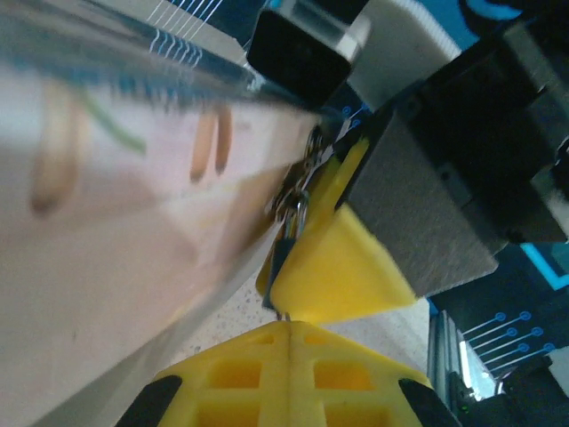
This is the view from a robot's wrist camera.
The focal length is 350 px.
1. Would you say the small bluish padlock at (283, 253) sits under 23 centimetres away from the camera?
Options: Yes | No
Yes
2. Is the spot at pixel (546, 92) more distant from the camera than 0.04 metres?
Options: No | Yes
Yes
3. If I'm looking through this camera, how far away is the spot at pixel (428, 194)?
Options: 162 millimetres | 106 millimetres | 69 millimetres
106 millimetres
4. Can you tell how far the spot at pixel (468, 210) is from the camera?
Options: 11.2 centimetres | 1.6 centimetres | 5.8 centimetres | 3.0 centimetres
11.2 centimetres
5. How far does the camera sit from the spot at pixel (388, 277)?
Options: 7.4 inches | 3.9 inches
3.9 inches
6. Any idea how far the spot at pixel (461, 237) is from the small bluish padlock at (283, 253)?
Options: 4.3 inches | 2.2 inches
2.2 inches
